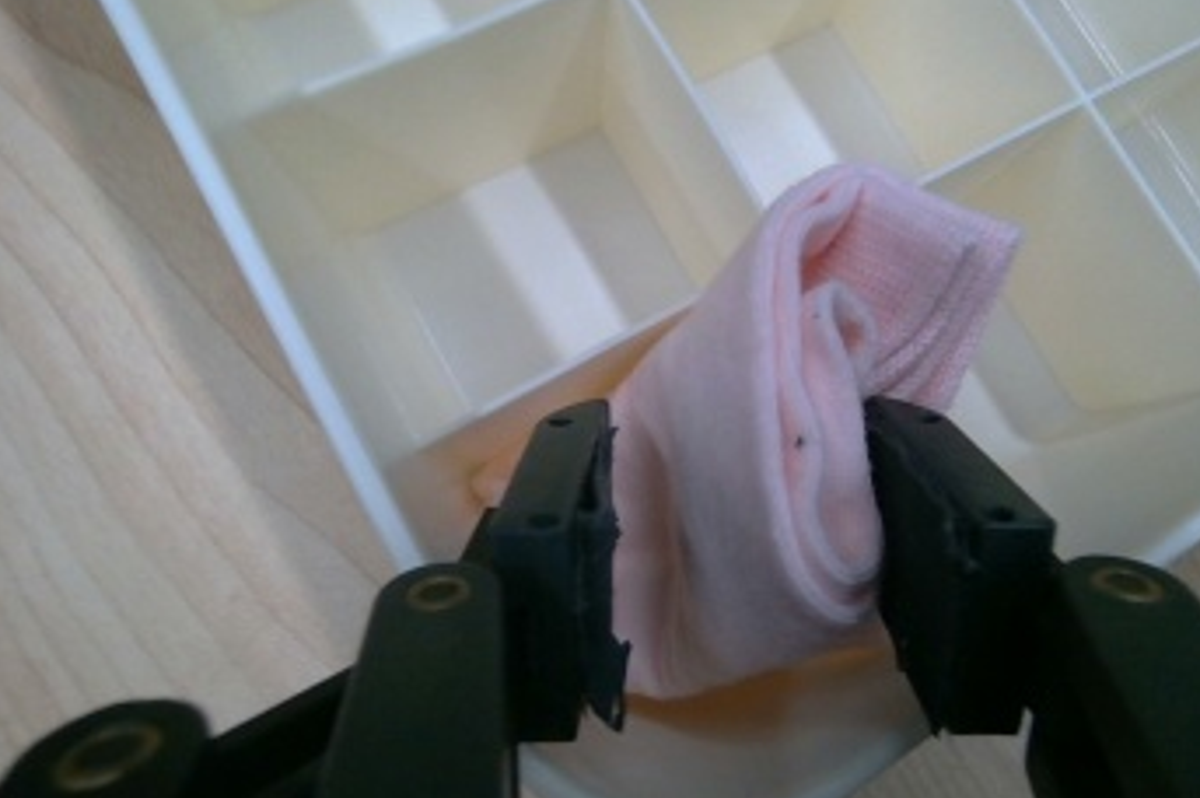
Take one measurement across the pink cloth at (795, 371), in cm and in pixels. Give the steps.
Real span ≈ 6.8 cm
Edges: (669, 694), (874, 170)
Apparent span = √((874 − 669)² + (694 − 170)²) = 563 px
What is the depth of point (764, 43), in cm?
17.4
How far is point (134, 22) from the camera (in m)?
0.08
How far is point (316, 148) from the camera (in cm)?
12.9
